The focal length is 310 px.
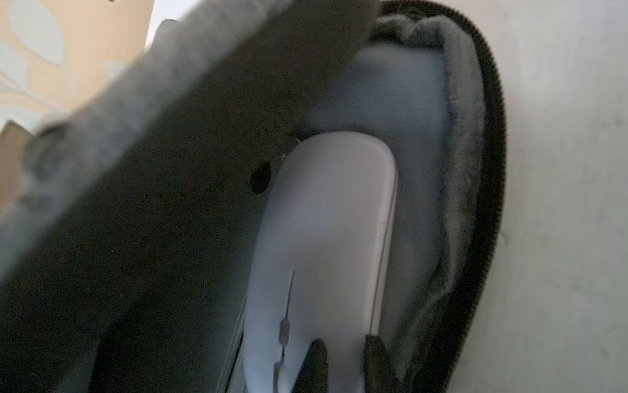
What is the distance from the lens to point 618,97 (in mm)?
91

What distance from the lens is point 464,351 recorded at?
0.113m

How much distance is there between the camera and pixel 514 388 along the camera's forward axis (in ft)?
0.331

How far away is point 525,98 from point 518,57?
0.016 m

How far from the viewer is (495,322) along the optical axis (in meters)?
0.108

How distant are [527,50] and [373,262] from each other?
95 millimetres

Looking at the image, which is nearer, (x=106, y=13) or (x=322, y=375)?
(x=322, y=375)

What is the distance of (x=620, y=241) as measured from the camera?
0.287 ft

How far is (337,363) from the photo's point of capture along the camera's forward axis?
9.8 centimetres

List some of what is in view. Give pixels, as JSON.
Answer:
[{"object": "mouse", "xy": [329, 222]}]

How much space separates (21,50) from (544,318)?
53.6 centimetres

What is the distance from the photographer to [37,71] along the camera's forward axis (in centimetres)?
38.5

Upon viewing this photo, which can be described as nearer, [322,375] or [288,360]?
[322,375]

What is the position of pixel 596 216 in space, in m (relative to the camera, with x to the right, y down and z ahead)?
(0.090, 0.006, 0.092)

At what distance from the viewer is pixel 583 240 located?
9.3 cm

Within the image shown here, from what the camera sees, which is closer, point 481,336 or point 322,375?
point 322,375

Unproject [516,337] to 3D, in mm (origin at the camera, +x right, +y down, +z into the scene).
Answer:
(70, 45, 103)

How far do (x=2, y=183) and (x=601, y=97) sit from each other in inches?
21.40
